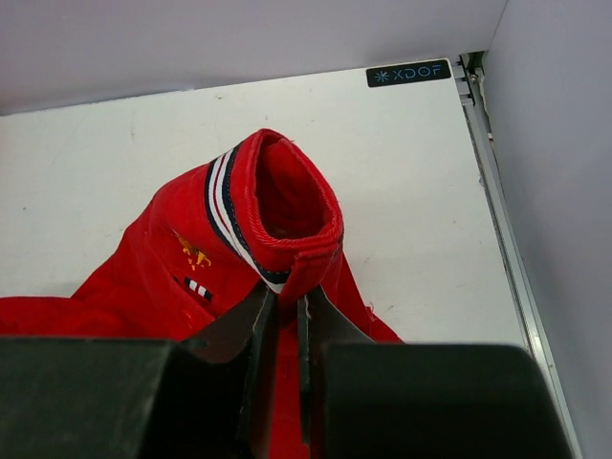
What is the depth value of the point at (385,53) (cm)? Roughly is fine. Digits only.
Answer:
51
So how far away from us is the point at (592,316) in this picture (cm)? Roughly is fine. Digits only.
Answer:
33
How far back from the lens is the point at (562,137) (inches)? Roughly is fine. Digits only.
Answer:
14
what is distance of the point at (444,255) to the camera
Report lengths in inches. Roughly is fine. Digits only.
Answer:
16
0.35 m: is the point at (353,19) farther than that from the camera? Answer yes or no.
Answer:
yes
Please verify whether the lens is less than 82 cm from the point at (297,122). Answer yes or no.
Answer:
yes
